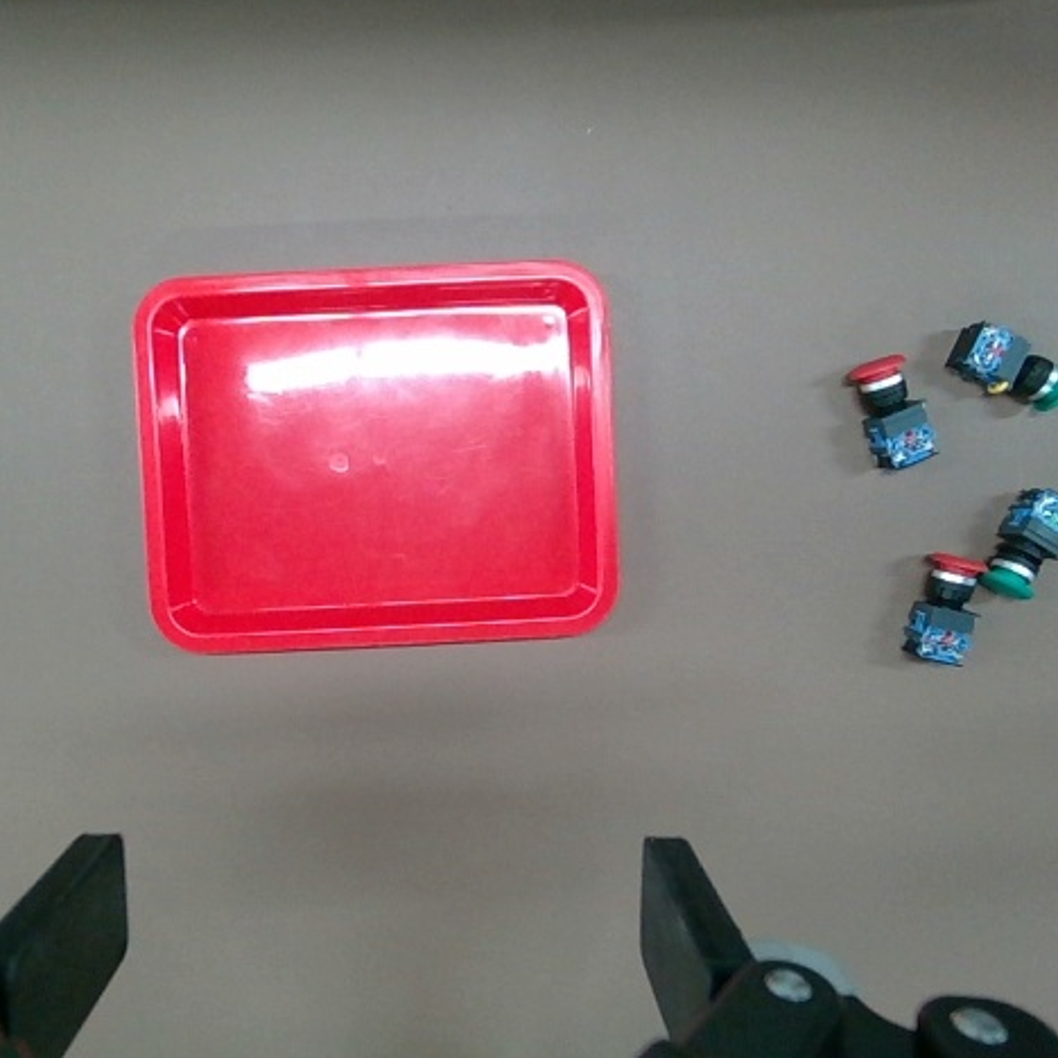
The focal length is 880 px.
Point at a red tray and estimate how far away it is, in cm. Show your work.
Location: (376, 462)
Edges: (141, 469), (613, 447)
Size in the image = √((613 − 141)² + (469 − 447)²) = 473 px
Physical size ≈ 33.4 cm
Depth = focal length × physical size / size in the image = 880 × 33.4 / 473 = 62.1 cm
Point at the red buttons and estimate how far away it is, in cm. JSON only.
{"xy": [889, 410], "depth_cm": 62.9}
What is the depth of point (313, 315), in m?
0.64
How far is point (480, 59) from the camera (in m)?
0.63
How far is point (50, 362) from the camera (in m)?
0.64
